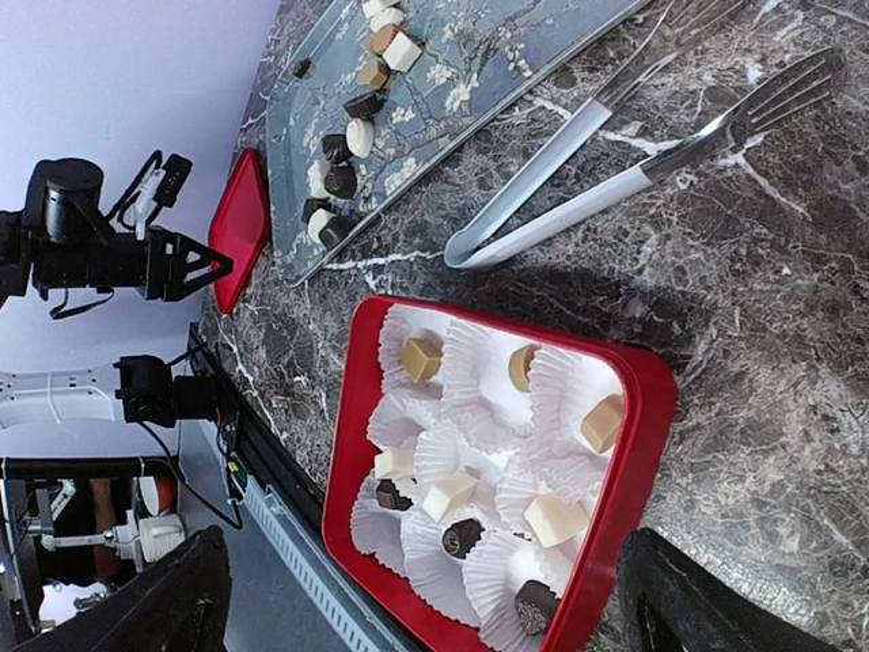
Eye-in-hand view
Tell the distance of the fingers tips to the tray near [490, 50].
approx 0.311 m

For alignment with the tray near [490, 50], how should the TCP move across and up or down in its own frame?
0.047 m right, 0.138 m up

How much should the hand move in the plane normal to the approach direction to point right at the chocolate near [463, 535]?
0.025 m right, 0.142 m down

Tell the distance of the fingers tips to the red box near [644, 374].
approx 0.122 m

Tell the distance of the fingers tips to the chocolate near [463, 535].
approx 0.188 m

